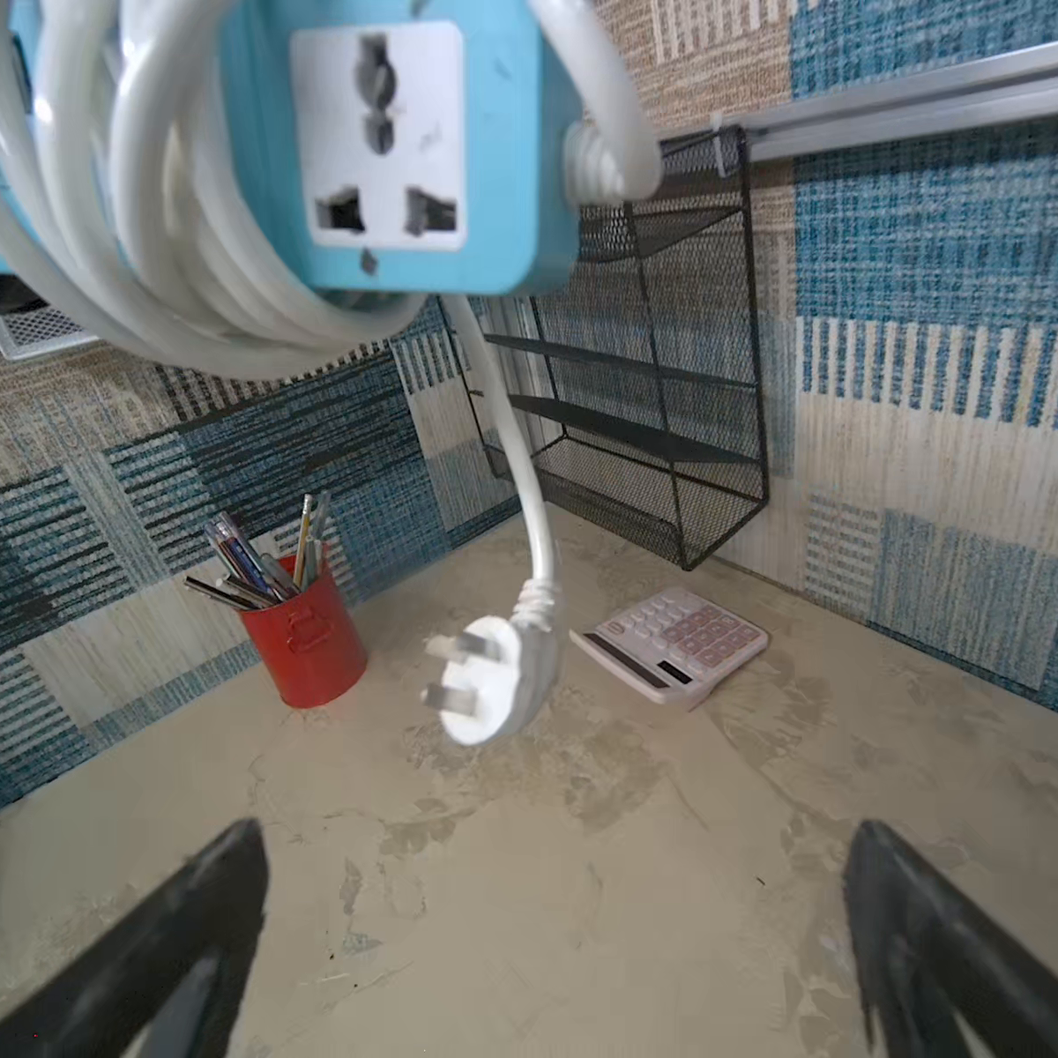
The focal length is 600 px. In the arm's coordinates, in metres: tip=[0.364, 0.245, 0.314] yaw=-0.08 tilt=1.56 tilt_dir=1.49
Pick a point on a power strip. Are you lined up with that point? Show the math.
Power strip: pixel (381, 138)
Where the gripper would land if lowered vertically: below the image
Gap right in the image ≈ -0.016 m
Gap up in the image ≈ 0.069 m
Image right, in the arm's axes = (cos(yaw), sin(yaw)) = (cos(-0.08), sin(-0.08)) = (0.997, -0.080)
Image up, in the arm's axes = (-sin(yaw), cos(yaw)) = (0.080, 0.997)
Move = gap right · image right + gap up · image up = -0.016 · (0.997, -0.080) + 0.069 · (0.080, 0.997) = (-0.010, 0.070) m
Target = tip + move = (0.364, 0.245) + (-0.010, 0.070) = (0.354, 0.315) m
Length of the move = √((-0.010)² + 0.070²) = 0.071 m
Lined up (within 0.02 m)? 0.071 ≥ 0.02, so no
